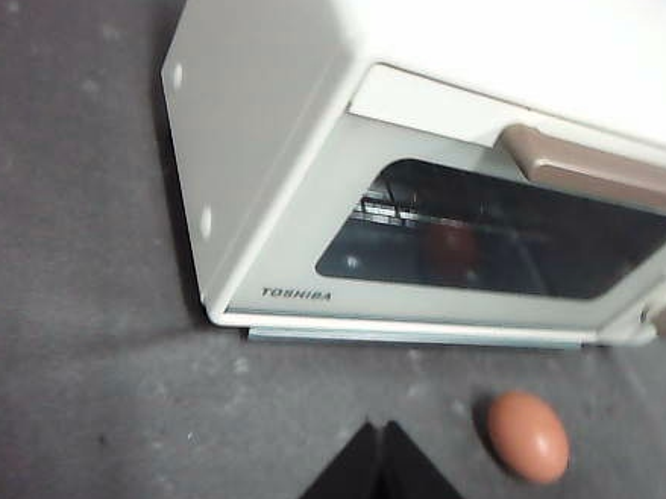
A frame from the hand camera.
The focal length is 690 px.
Ignore everything else; how wide is the egg at (527, 433)?
Answer:
Maybe 5cm.
Range to the egg at (527, 433)?
Answer:
It's 42cm away.
From this vantage point, how far off is the beige handle at (549, 161)?
Answer:
Around 29cm.
depth of the cream TOSHIBA toaster oven at (446, 137)
Answer:
I'd say 29cm.
Compute the norm of the vector from the cream TOSHIBA toaster oven at (446, 137) to the egg at (527, 433).
Answer:
They're about 21cm apart.
